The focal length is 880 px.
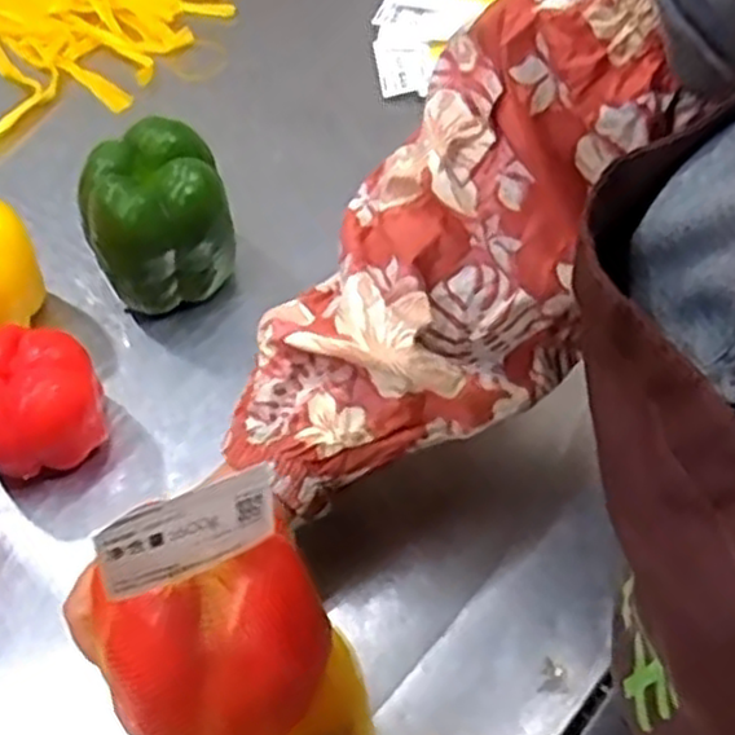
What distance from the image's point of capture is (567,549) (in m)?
0.48

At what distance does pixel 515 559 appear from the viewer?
0.48m

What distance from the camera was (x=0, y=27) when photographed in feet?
2.36

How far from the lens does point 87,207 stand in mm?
520

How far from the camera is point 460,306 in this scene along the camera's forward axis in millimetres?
419

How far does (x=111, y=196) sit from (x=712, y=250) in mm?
344

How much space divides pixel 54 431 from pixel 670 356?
330mm

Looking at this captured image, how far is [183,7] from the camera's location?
0.74 m

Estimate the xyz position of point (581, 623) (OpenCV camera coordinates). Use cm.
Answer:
(11.0, 13.4, 45.8)

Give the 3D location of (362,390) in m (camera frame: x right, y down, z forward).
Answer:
(-0.003, 0.012, 0.417)

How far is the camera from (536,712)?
0.43 metres

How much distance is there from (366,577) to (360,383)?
0.400 ft

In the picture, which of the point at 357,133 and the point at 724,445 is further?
the point at 357,133

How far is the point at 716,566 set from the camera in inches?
9.32

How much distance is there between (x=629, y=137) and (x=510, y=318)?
96 mm

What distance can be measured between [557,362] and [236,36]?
1.391 feet

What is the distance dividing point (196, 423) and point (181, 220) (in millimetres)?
118

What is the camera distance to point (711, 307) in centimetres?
26.4

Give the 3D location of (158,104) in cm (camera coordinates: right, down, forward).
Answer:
(-16.1, -19.7, 68.7)
